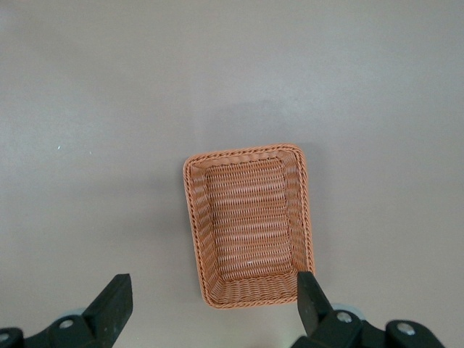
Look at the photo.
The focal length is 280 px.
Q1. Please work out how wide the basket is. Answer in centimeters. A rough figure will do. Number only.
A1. 24

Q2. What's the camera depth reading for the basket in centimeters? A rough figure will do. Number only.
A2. 62

